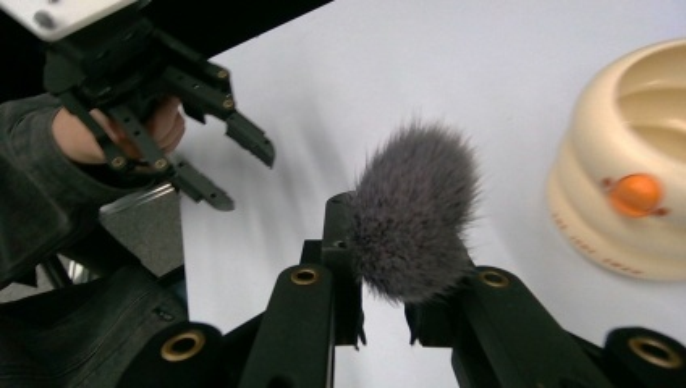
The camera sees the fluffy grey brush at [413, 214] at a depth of 69 mm.
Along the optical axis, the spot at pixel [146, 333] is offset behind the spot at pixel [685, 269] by 160 mm.
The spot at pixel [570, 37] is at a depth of 316 mm.
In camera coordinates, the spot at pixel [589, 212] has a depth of 185 mm.
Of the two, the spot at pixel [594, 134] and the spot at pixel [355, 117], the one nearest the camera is the spot at pixel [594, 134].
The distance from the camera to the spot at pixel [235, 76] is 425 mm.
